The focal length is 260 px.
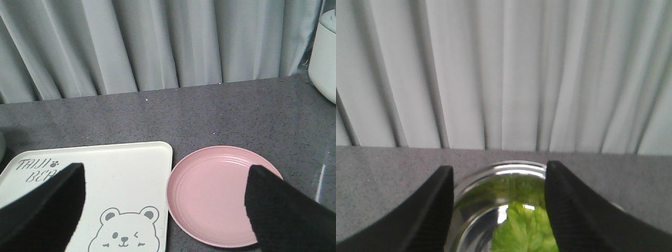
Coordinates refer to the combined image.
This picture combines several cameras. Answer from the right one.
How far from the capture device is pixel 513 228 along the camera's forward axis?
0.409m

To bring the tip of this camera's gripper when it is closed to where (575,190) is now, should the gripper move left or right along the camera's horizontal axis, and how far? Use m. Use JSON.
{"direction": "right", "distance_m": 0.027}

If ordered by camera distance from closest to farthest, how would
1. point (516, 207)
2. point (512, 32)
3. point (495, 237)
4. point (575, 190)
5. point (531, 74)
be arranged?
point (575, 190), point (495, 237), point (516, 207), point (512, 32), point (531, 74)

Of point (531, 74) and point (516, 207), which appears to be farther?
point (531, 74)

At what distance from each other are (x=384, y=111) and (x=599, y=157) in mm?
555

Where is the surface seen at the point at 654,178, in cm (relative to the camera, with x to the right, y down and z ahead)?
(35.4, 14.6, 59.1)

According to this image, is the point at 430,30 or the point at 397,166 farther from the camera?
the point at 397,166

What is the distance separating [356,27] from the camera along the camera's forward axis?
561 millimetres

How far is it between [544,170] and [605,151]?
0.294 metres

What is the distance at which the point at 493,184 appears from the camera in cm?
42.7

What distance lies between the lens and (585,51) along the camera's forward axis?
0.527 meters

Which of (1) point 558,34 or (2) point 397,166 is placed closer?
(1) point 558,34

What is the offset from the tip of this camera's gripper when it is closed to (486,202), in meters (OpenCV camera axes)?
(-0.021, 0.116, 0.312)

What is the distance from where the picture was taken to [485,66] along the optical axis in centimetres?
58.1

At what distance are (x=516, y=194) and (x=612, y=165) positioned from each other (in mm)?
311

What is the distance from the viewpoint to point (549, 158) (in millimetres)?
656

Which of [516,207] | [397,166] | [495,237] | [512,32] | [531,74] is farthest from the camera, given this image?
[397,166]

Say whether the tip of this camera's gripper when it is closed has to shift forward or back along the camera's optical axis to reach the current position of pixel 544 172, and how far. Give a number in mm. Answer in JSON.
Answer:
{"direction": "forward", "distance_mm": 299}

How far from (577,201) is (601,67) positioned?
51.9 centimetres

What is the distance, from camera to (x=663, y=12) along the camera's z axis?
0.470m

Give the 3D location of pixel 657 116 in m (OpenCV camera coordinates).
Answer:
(0.354, 0.006, 0.582)

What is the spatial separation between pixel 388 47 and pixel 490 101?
0.250m

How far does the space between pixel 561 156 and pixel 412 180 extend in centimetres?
36.6

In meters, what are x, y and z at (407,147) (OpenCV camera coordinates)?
(-0.248, 0.092, 0.712)

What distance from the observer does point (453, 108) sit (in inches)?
24.32

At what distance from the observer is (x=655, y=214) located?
0.514m

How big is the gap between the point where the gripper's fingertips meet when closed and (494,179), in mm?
314
